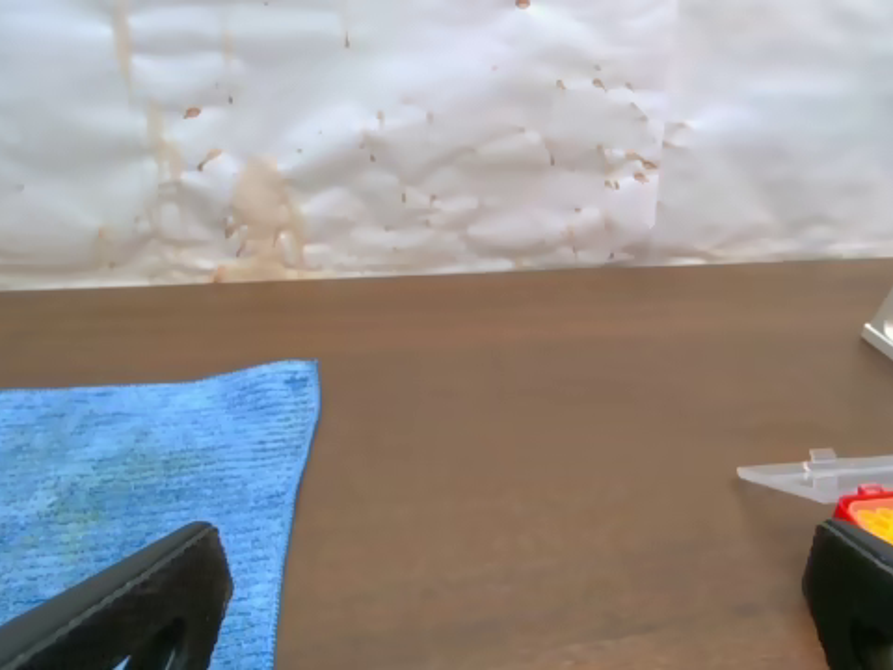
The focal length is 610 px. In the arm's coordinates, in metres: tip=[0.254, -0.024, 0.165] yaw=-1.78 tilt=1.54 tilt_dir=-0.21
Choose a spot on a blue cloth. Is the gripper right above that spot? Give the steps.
Blue cloth: pixel (97, 468)
Where the gripper would land: below the picture
Error right in the picture ≈ -0.246 m
Error up in the picture ≈ 0.189 m
Picture right, in the arm's axes = (cos(yaw), sin(yaw)) = (cos(-1.78), sin(-1.78)) = (-0.208, -0.978)
Picture up, in the arm's axes = (-sin(yaw), cos(yaw)) = (0.978, -0.208)
Move = error right × picture right + error up × picture up = -0.246 × (-0.208, -0.978) + 0.189 × (0.978, -0.208) = (0.236, 0.201) m
New position = tip + move = (0.254, -0.024) + (0.236, 0.201) = (0.490, 0.177) m
Distance to move = √(0.236² + 0.201²) = 0.310 m
Lined up (within 0.02 m)? 0.310 ≥ 0.02, so no
